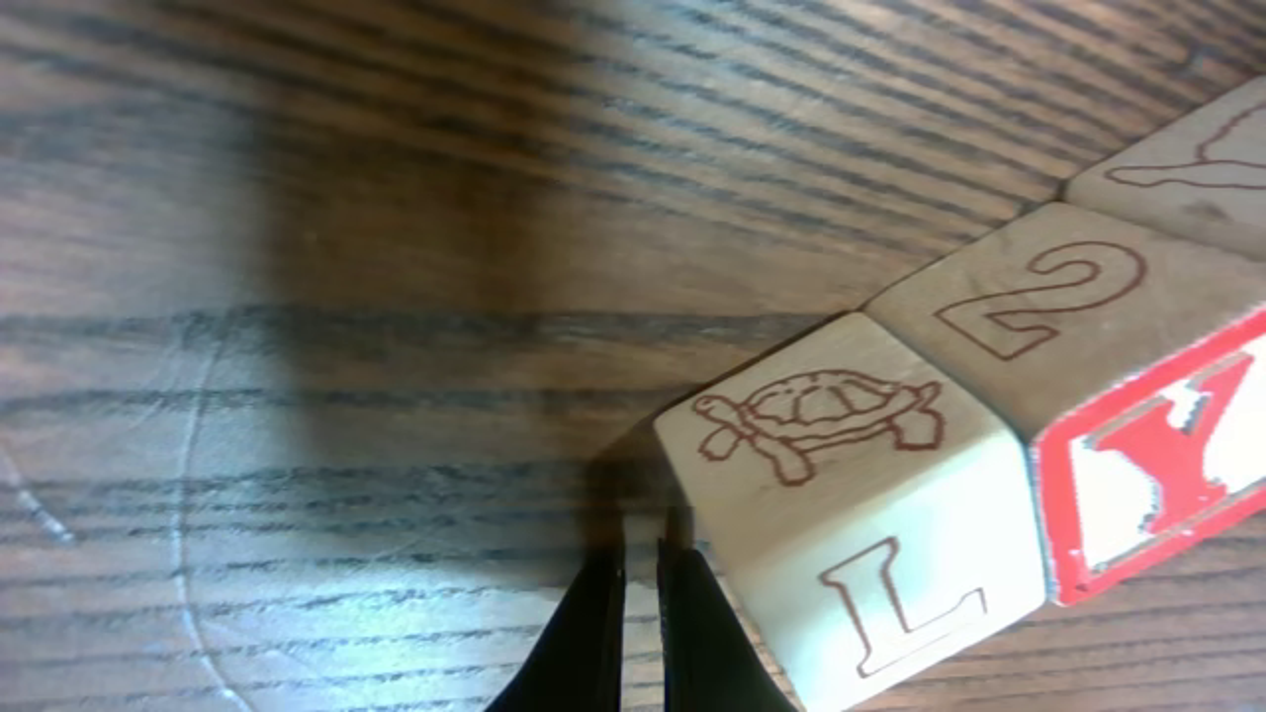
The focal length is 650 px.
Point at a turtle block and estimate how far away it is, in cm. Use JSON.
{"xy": [851, 503], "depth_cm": 6.6}
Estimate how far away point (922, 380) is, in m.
0.074
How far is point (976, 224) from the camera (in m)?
0.083
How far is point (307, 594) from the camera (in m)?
0.086
